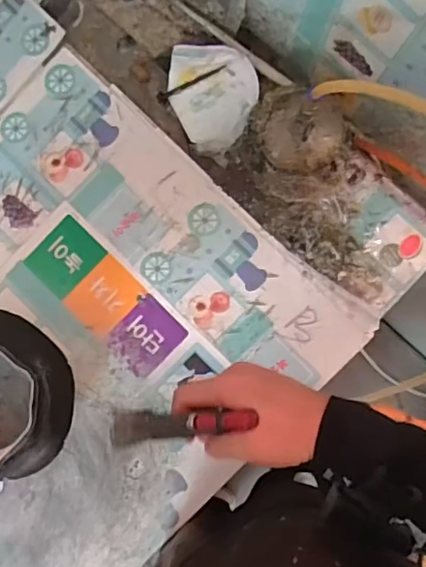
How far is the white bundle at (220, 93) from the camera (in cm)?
65.6
